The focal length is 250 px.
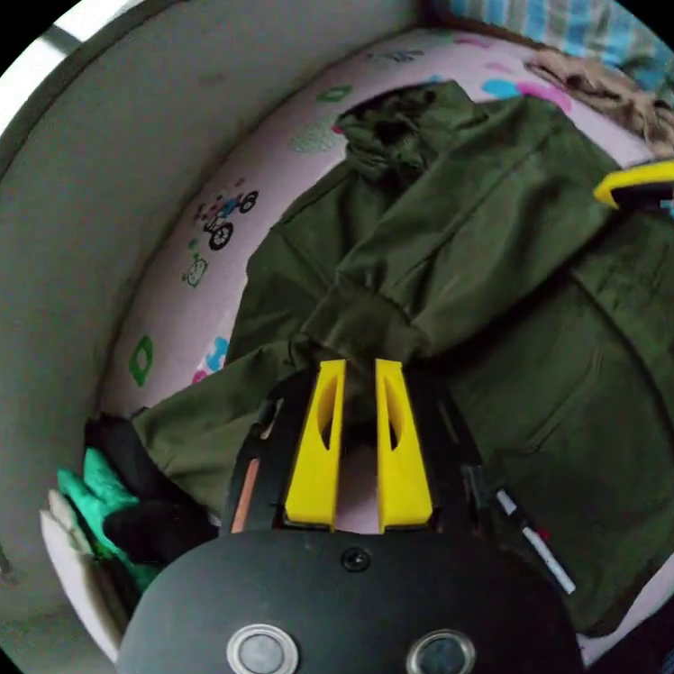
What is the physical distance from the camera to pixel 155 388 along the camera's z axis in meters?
0.413

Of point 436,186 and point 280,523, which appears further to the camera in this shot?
point 436,186

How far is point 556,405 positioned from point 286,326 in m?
0.304

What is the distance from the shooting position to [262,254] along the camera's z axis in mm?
322

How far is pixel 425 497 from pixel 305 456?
3.8 cm

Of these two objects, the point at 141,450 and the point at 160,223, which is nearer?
the point at 141,450

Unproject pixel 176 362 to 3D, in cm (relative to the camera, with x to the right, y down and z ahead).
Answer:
(-28.8, 3.9, 40.2)

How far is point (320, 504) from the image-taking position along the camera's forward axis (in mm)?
59

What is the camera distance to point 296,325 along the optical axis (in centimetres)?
29.5

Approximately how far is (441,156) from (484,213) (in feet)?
0.320

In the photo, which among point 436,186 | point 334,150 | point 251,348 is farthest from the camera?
point 334,150

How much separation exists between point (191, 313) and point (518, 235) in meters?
0.488

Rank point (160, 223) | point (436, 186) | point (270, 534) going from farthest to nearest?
point (160, 223) > point (436, 186) > point (270, 534)

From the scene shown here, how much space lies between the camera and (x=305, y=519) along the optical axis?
5.5 centimetres

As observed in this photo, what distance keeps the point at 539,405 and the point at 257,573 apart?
0.257 metres

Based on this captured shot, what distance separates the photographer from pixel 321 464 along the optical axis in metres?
0.070

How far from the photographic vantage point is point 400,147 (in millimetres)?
321

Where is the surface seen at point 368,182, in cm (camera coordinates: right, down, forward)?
(4.1, -21.1, 31.2)

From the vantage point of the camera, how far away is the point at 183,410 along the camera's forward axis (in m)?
0.244

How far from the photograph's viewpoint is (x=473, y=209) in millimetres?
236

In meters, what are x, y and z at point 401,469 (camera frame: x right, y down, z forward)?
(0.019, 0.039, 0.067)

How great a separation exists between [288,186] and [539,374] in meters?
0.460
